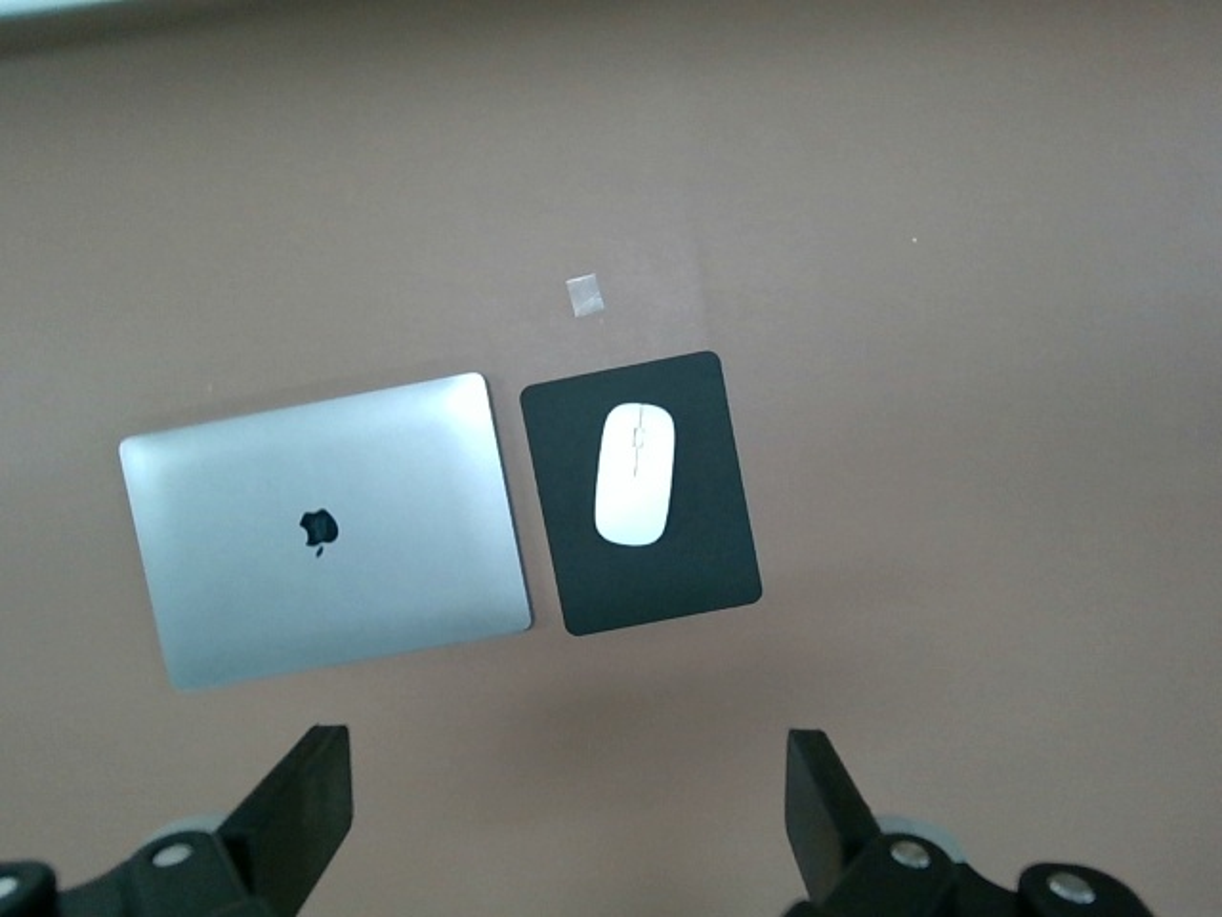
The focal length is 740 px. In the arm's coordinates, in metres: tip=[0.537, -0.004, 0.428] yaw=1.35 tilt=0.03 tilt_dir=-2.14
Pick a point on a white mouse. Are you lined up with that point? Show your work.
White mouse: pixel (638, 430)
Spot straight below the gripper: (621, 503)
Offset right in the picture ≈ 0.015 m
Offset up in the picture ≈ 0.058 m
Picture right, in the arm's axes = (cos(yaw), sin(yaw)) = (cos(1.35), sin(1.35)) = (0.219, 0.976)
Picture up, in the arm's axes = (-sin(yaw), cos(yaw)) = (-0.976, 0.219)
Move = offset right · picture right + offset up · picture up = 0.015 · (0.219, 0.976) + 0.058 · (-0.976, 0.219) = (-0.053, 0.027) m
New position = tip + move = (0.537, -0.004) + (-0.053, 0.027) = (0.484, 0.023) m
Length of the move = √((-0.053)² + 0.027²) = 0.059 m
Lined up (within 0.02 m)? 0.059 ≥ 0.02, so no
